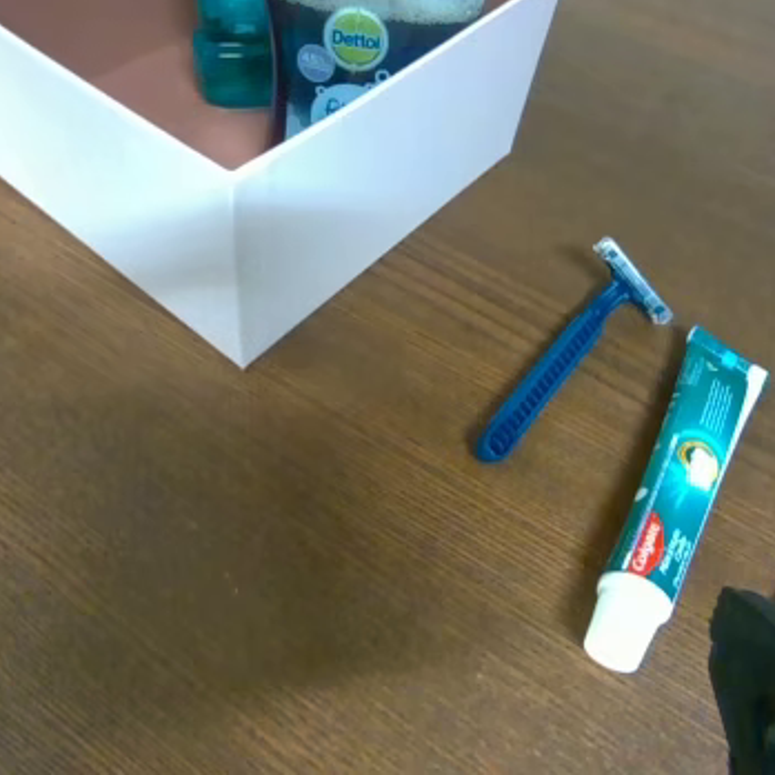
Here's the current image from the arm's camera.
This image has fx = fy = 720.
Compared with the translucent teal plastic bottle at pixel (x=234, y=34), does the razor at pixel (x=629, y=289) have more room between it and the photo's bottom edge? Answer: no
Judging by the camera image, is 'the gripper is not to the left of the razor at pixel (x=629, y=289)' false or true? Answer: false
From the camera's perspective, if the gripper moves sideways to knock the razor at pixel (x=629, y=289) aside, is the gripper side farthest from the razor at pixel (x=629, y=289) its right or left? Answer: left
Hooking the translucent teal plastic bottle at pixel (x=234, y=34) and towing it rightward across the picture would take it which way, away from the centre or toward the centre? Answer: toward the centre
